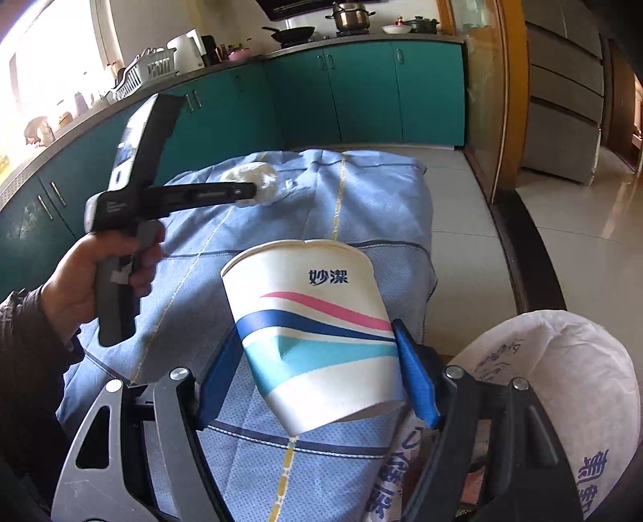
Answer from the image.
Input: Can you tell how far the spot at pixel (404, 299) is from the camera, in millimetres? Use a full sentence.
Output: The depth of the spot at pixel (404, 299) is 173 millimeters.
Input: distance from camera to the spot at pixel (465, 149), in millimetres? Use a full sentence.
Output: The depth of the spot at pixel (465, 149) is 1302 millimeters.
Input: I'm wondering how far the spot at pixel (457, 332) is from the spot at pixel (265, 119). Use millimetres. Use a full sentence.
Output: The Euclidean distance from the spot at pixel (265, 119) to the spot at pixel (457, 332) measures 1573 millimeters.
